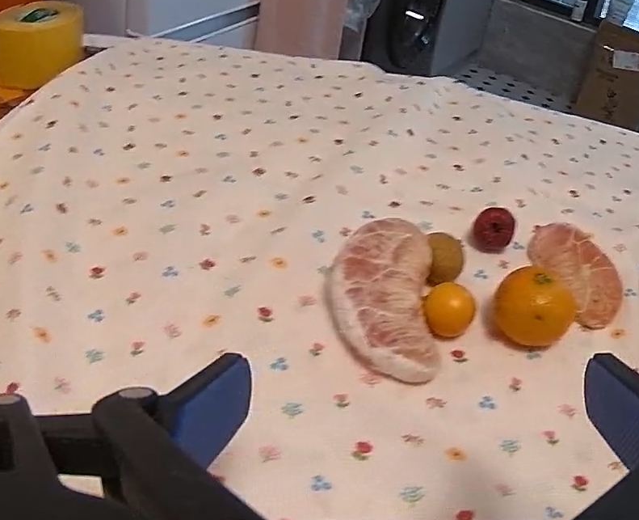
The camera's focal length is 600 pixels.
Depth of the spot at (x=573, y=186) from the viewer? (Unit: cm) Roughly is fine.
Depth: 40cm.

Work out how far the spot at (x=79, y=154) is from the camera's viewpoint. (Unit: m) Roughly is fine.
Approximately 0.34m.

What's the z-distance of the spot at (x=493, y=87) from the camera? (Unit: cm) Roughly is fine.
About 249cm.

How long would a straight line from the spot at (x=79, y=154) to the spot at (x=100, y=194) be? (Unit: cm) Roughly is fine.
Roughly 3cm.

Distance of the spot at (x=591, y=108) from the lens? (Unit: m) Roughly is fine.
About 2.28m.

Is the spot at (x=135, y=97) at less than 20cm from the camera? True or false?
False

